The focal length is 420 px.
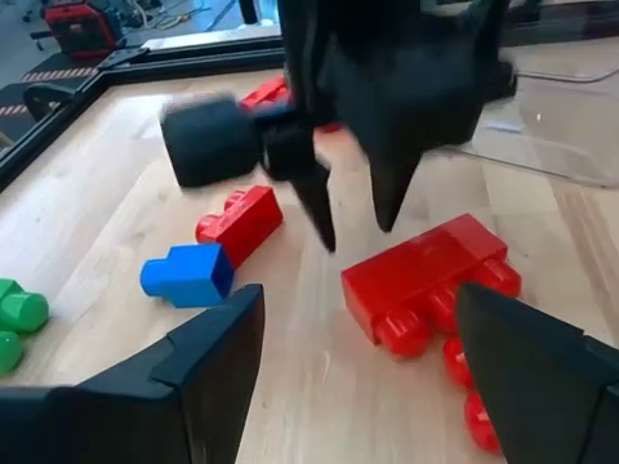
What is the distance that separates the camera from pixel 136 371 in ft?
0.213

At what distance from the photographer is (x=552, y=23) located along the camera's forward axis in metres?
0.518

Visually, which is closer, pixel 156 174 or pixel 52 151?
pixel 156 174

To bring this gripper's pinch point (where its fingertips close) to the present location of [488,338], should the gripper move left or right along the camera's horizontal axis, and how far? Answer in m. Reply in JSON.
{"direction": "right", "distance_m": 0.025}

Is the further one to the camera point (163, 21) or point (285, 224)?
point (163, 21)

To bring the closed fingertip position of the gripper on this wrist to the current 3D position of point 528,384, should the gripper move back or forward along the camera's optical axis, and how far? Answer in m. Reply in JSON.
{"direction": "back", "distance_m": 0.036}

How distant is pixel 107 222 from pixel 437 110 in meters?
0.334

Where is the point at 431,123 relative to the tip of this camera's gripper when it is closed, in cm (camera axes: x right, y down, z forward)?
(3.1, -5.9, 4.0)

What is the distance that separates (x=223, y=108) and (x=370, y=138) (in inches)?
3.31

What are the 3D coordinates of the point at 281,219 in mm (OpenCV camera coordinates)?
(-22, -10, 343)

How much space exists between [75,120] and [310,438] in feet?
1.734

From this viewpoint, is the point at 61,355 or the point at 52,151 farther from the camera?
the point at 52,151

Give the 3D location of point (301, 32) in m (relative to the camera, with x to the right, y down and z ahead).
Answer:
(-0.004, -0.087, 0.183)

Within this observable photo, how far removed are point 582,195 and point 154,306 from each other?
1.076ft

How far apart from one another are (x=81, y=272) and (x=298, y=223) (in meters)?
0.181

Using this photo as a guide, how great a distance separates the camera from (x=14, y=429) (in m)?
0.037

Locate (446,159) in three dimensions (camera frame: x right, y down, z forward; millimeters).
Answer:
(122, -64, 367)

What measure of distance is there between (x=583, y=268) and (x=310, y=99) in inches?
8.09

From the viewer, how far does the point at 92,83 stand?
0.601 meters

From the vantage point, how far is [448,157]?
0.368 meters

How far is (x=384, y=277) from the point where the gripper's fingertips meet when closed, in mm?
140

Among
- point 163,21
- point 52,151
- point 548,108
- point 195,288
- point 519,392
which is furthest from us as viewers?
point 163,21

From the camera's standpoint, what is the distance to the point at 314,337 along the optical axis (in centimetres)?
26.1

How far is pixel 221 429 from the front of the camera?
7.7cm

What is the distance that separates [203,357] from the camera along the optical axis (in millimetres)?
69

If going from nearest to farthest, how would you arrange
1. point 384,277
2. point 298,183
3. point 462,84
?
point 462,84
point 298,183
point 384,277

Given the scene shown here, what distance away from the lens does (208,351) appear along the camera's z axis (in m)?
0.071
